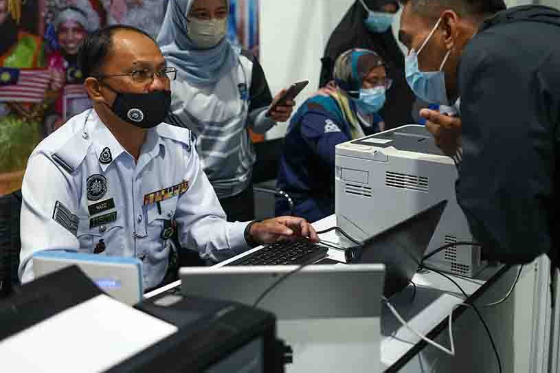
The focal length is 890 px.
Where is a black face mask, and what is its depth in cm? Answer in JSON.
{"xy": [143, 108], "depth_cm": 182.3}
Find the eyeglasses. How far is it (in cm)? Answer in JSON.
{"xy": [145, 75], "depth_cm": 183.9}
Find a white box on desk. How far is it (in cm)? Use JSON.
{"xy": [402, 192], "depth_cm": 186.2}
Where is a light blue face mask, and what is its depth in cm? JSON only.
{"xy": [427, 79], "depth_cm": 184.1}
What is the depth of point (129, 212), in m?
1.829
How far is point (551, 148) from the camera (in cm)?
146.7
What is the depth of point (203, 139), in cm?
234.7
